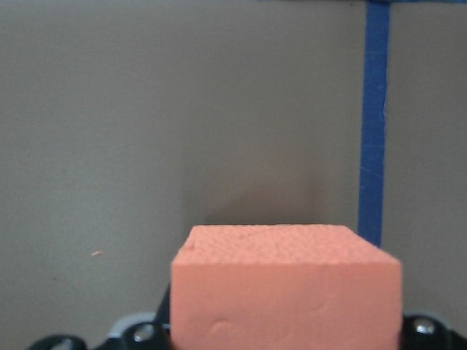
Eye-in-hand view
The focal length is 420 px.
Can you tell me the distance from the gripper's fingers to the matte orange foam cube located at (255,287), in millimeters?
It measures 48 millimeters.
